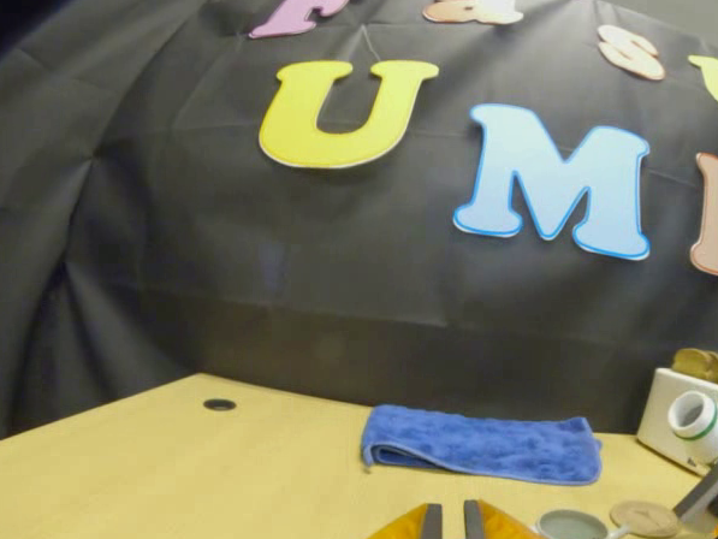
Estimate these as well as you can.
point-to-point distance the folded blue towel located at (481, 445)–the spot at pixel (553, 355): 27.6 cm.
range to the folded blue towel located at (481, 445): 46.3 cm.
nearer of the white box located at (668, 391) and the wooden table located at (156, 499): The wooden table.
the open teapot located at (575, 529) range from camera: 19.8 cm.
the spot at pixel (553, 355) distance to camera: 63.3 cm.
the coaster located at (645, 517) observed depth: 26.4 cm.
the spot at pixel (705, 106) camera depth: 67.2 cm.
